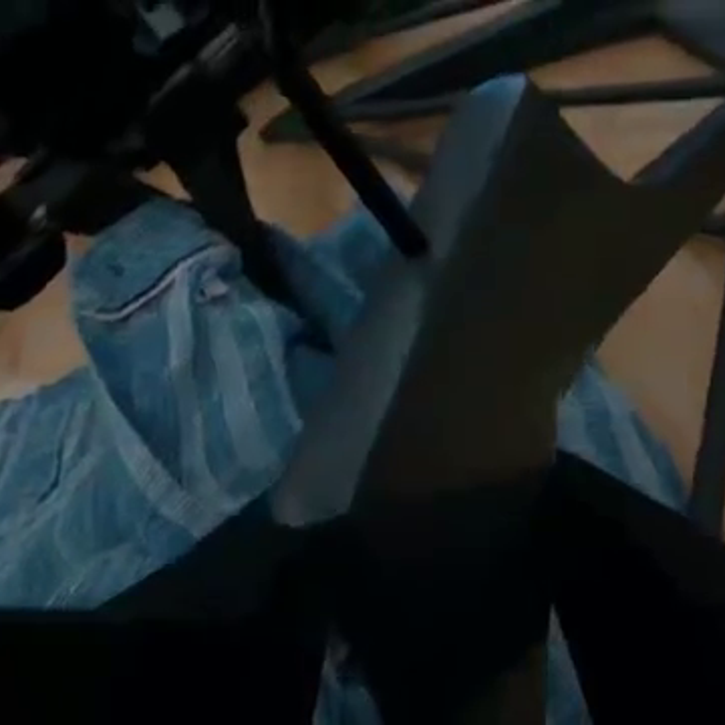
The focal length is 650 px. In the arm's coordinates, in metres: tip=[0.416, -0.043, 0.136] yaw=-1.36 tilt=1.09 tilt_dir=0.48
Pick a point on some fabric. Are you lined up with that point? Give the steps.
Fabric: at (93, 472)
Going straight down, the gripper lands at: (602, 666)
Offset right in the picture: about -0.177 m
Offset up in the picture: about 0.078 m
Picture right, in the arm's axes = (cos(yaw), sin(yaw)) = (cos(-1.36), sin(-1.36)) = (0.209, -0.978)
Picture up, in the arm's axes = (-sin(yaw), cos(yaw)) = (0.978, 0.209)
Move = offset right * picture right + offset up * picture up = -0.177 * (0.209, -0.978) + 0.078 * (0.978, 0.209) = (0.039, 0.189) m
Target = tip + move = (0.416, -0.043) + (0.039, 0.189) = (0.455, 0.146) m
Distance to move = sqrt(0.039^2 + 0.189^2) = 0.193 m
Lined up (within 0.02 m)? 0.193 >= 0.02, so no
